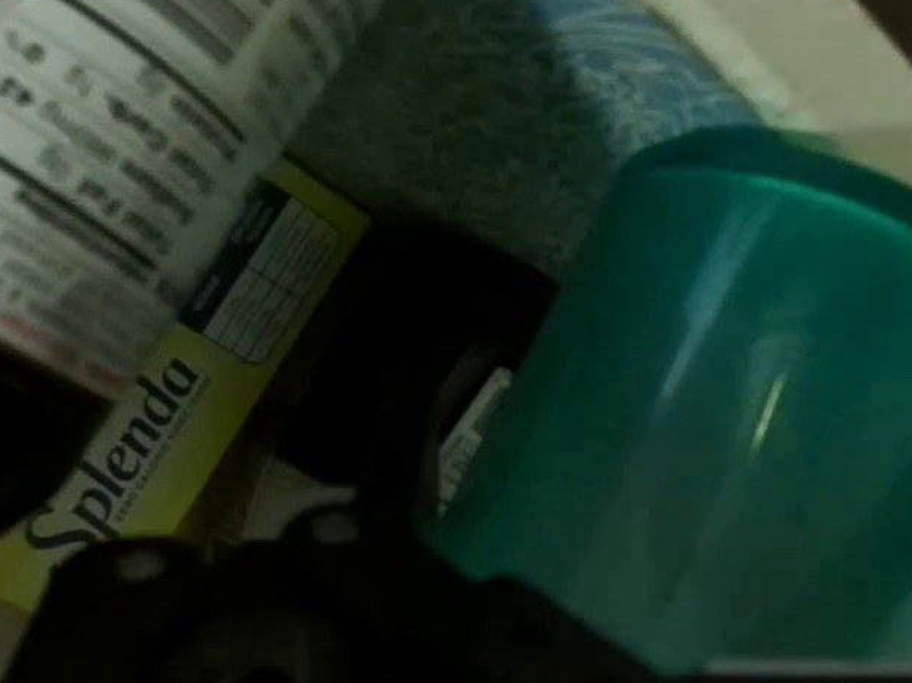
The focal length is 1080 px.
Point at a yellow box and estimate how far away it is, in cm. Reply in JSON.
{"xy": [148, 463], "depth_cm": 32.5}
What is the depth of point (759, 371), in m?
0.14
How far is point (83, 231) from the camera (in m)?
0.11
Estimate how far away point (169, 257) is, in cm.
11.9
